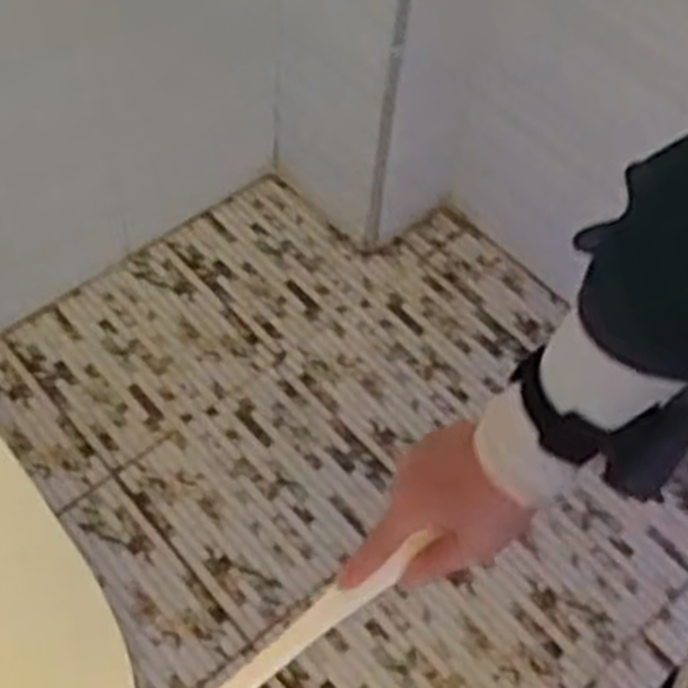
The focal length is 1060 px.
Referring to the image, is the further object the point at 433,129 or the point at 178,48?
the point at 433,129

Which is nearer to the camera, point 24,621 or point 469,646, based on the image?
point 24,621

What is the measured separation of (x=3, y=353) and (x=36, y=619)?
0.583 meters

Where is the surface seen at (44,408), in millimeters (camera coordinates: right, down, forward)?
(-415, 89, 1439)

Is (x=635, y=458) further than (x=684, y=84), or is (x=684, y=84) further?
(x=684, y=84)

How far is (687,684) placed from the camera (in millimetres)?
711

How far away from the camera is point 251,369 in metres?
1.505

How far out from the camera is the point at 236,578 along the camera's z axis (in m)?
1.343

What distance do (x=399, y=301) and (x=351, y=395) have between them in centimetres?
18.5

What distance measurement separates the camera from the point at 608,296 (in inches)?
21.19

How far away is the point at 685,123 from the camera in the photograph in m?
1.625

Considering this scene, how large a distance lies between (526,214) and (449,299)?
22.4cm

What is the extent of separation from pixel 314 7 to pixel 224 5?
114 millimetres

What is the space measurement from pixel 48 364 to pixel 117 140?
33.3cm

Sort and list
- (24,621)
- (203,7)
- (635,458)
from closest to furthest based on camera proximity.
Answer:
(635,458) < (24,621) < (203,7)

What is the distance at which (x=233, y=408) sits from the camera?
1466mm

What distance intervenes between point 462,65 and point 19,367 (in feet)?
2.455

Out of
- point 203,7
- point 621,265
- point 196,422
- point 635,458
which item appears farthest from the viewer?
point 196,422

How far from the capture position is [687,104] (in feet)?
5.240

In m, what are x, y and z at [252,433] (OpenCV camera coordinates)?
(-0.127, 0.122, 1.452)

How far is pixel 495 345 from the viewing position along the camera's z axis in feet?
5.145

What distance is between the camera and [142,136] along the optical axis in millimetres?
1458

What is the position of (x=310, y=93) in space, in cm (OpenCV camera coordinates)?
(-4.7, -35.2, 147.3)
